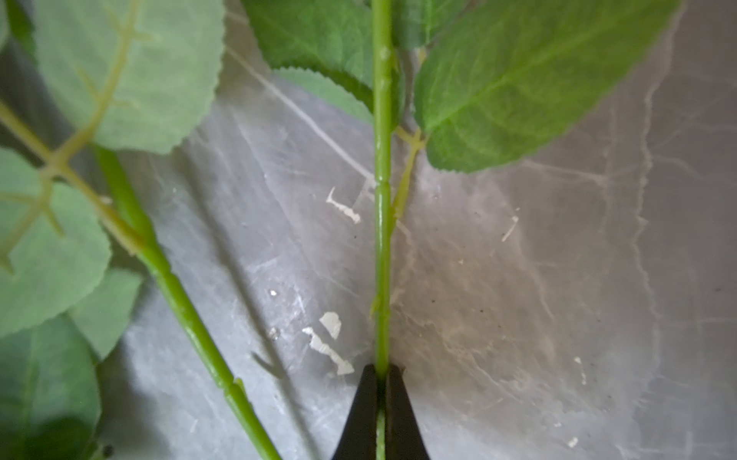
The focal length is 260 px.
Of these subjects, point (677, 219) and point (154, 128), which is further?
point (677, 219)

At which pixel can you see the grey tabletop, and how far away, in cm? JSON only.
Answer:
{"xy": [518, 278], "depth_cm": 8.7}

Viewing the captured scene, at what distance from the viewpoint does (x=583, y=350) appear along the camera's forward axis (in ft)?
0.30

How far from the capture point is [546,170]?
0.262 ft

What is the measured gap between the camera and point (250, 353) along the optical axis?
0.293 ft

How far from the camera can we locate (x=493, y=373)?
9.4 cm

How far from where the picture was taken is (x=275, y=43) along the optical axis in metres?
0.07

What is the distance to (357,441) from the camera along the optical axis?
6.2 cm

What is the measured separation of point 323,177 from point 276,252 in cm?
2.7

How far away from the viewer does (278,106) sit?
7.3cm

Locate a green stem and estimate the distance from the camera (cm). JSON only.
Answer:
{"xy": [383, 239], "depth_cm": 8.0}

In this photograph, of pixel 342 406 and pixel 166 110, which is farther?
pixel 342 406

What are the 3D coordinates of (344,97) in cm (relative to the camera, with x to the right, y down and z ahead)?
(-0.8, -3.3, 6.9)

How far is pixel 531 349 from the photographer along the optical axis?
0.302 feet

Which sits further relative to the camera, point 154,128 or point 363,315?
point 363,315

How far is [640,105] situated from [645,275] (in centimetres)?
5.2

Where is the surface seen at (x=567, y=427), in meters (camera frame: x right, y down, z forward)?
(0.073, 0.070, 0.099)

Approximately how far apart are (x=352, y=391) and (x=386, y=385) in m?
0.01
